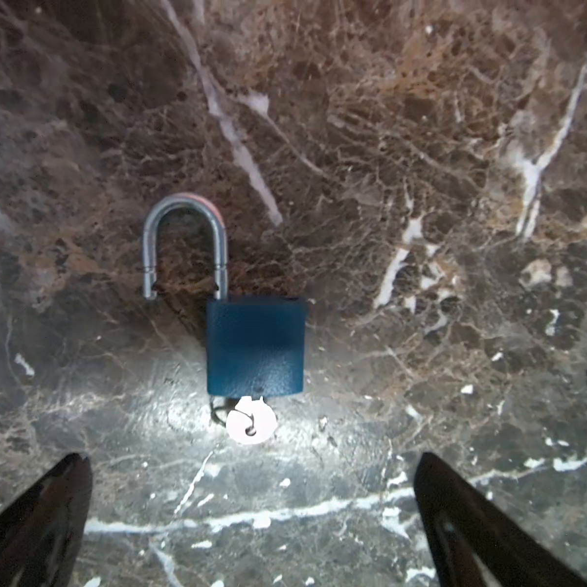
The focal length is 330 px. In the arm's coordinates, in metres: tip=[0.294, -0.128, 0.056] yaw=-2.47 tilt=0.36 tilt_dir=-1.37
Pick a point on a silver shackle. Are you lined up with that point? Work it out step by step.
Silver shackle: pixel (180, 200)
Going straight down, the gripper lands at: (229, 401)
Error right in the image ≈ -0.017 m
Error up in the image ≈ 0.075 m
Image right, in the arm's axes = (cos(yaw), sin(yaw)) = (cos(-2.47), sin(-2.47)) = (-0.783, -0.622)
Image up, in the arm's axes = (-sin(yaw), cos(yaw)) = (0.622, -0.783)
Move = error right × image right + error up × image up = -0.017 × (-0.783, -0.622) + 0.075 × (0.622, -0.783) = (0.060, -0.048) m
New position = tip + move = (0.294, -0.128) + (0.060, -0.048) = (0.354, -0.176) m
Length of the move = √(0.060² + (-0.048)²) = 0.077 m
Lined up (within 0.02 m)? 0.077 ≥ 0.02, so no
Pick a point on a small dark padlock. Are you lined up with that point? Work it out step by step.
Small dark padlock: pixel (255, 345)
Going straight down, the gripper lands at: (229, 401)
Error right in the image ≈ 0.009 m
Error up in the image ≈ 0.025 m
Image right, in the arm's axes = (cos(yaw), sin(yaw)) = (cos(-2.47), sin(-2.47)) = (-0.783, -0.622)
Image up, in the arm's axes = (-sin(yaw), cos(yaw)) = (0.622, -0.783)
Move = error right × image right + error up × image up = 0.009 × (-0.783, -0.622) + 0.025 × (0.622, -0.783) = (0.009, -0.025) m
New position = tip + move = (0.294, -0.128) + (0.009, -0.025) = (0.303, -0.153) m
Length of the move = √(0.009² + (-0.025)²) = 0.027 m
Lined up (within 0.02 m)? 0.027 ≥ 0.02, so no
